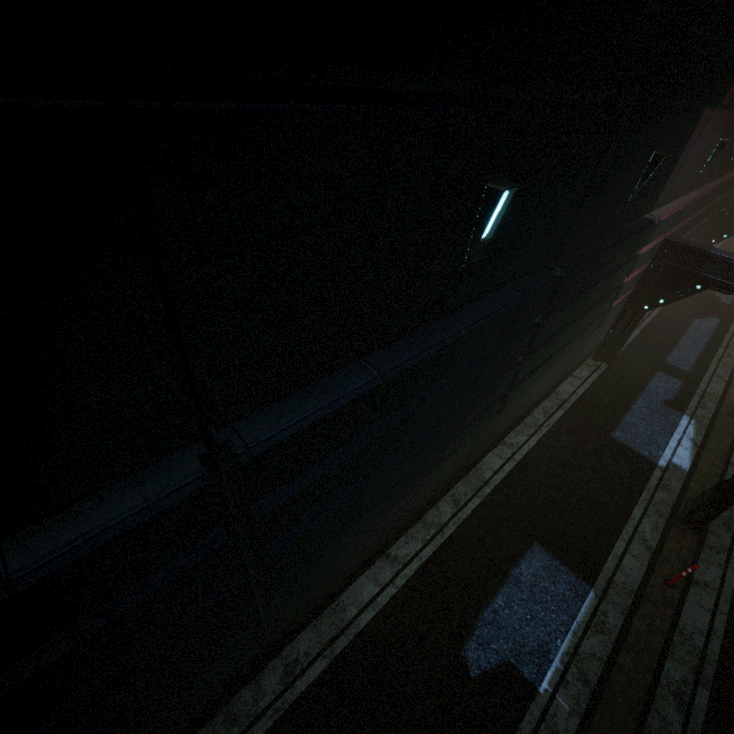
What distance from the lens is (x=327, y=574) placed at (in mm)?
6652

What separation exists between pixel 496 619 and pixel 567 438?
607 centimetres

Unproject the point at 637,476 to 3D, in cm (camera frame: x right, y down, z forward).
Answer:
(772, 313, 1048)

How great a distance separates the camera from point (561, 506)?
952 centimetres

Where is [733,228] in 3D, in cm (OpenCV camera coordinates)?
(1897, -715, 1900)

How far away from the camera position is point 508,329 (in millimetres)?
5750

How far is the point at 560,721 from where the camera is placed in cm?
631

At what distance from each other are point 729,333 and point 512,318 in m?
19.3

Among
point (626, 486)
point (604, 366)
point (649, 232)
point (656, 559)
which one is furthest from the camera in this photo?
point (604, 366)

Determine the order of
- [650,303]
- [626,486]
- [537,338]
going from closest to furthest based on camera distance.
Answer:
[537,338] → [626,486] → [650,303]

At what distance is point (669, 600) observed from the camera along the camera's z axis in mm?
7977

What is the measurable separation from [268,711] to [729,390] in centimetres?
1802

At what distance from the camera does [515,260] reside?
199 inches

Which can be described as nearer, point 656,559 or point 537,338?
point 537,338

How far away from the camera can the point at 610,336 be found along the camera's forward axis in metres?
13.9

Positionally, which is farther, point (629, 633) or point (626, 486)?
point (626, 486)

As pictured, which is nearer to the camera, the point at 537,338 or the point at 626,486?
the point at 537,338

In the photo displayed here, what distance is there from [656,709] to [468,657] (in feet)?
11.1

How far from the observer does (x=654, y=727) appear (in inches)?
251

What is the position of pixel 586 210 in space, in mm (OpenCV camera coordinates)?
(3570, -2544, 5965)

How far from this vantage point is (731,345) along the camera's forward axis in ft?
54.5

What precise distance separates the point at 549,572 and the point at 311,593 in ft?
17.6

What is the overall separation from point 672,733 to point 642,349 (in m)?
13.4
